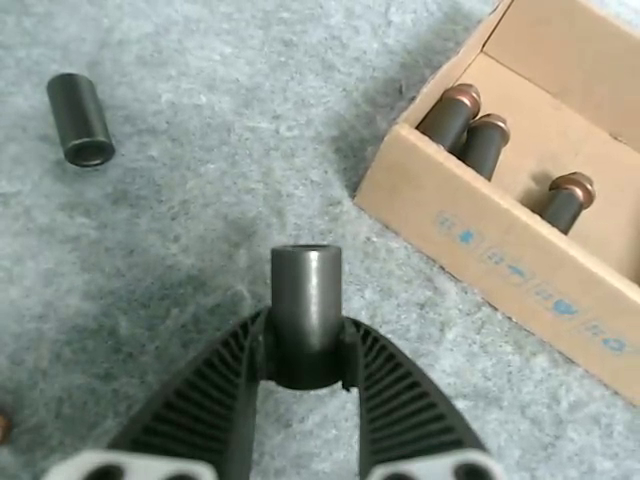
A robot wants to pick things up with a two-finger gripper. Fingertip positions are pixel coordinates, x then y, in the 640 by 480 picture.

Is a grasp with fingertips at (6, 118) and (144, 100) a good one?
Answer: Yes

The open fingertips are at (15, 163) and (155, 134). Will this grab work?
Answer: Yes

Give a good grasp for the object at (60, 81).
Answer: [[25, 134], [134, 116]]

